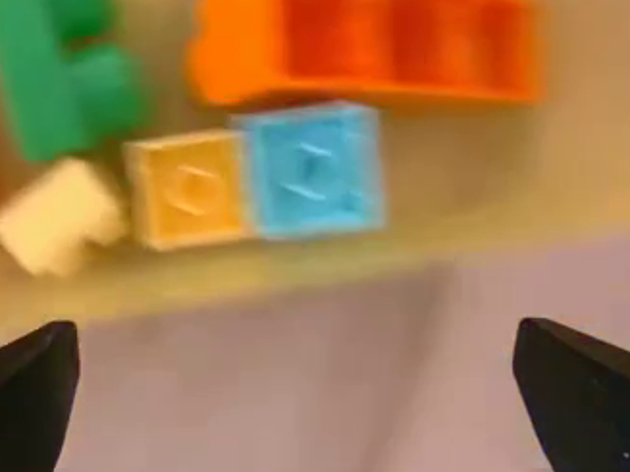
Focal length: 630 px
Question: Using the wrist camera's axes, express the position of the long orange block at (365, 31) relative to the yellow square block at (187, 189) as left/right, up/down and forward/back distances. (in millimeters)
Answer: Right: 49 millimeters, up: 41 millimeters, back: 13 millimeters

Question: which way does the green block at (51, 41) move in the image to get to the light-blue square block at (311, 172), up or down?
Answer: Down

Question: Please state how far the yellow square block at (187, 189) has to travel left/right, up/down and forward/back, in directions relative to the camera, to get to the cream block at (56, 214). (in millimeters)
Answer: Left: 38 millimeters, down: 7 millimeters, forward: 1 millimeter

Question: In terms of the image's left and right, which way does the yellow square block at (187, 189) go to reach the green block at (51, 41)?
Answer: Left

